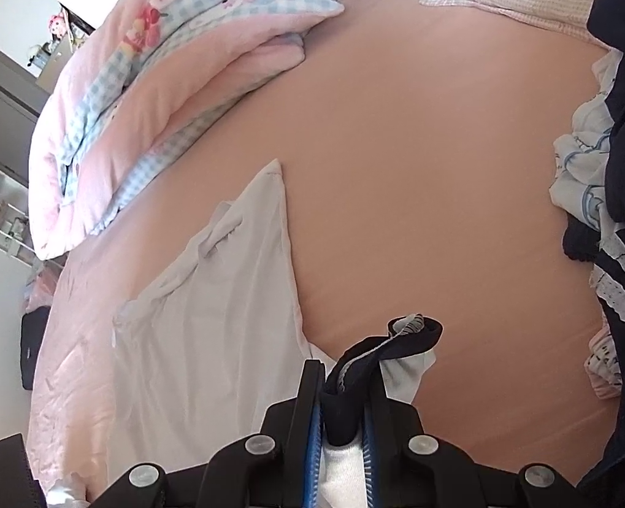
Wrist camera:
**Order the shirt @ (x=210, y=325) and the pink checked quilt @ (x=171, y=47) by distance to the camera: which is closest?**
the shirt

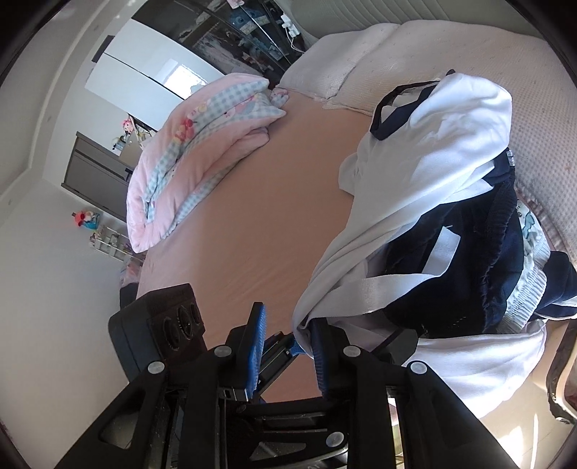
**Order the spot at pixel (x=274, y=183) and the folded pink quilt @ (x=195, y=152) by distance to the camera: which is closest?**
the spot at pixel (x=274, y=183)

